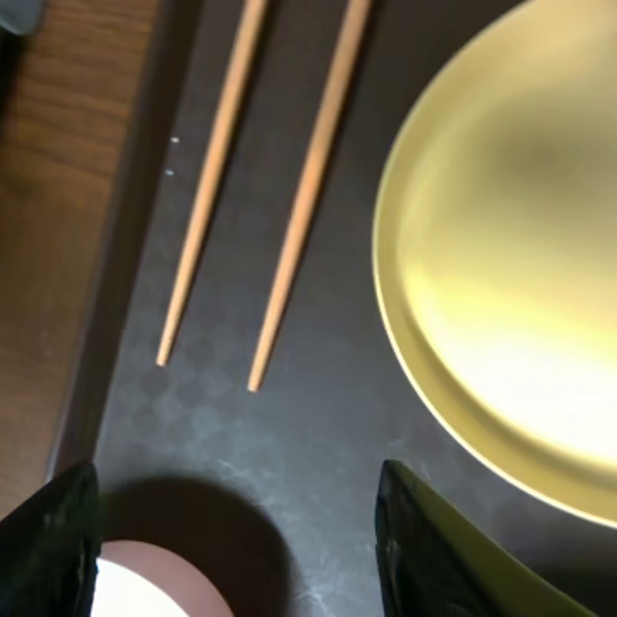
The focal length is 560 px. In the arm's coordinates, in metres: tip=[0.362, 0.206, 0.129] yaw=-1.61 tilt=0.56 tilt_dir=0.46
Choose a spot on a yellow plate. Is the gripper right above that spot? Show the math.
Yellow plate: at (581, 220)
Spot straight below the gripper: (330, 412)
Gap right in the image ≈ 0.090 m
Gap up in the image ≈ 0.072 m
Image right, in the arm's axes = (cos(yaw), sin(yaw)) = (cos(-1.61), sin(-1.61)) = (-0.039, -0.999)
Image up, in the arm's axes = (-sin(yaw), cos(yaw)) = (0.999, -0.039)
Move = gap right * image right + gap up * image up = 0.090 * (-0.039, -0.999) + 0.072 * (0.999, -0.039) = (0.068, -0.093) m
New position = tip + move = (0.362, 0.206) + (0.068, -0.093) = (0.430, 0.113) m
Distance to move = sqrt(0.068^2 + (-0.093)^2) = 0.115 m
Lined up (within 0.02 m)? 0.115 >= 0.02, so no
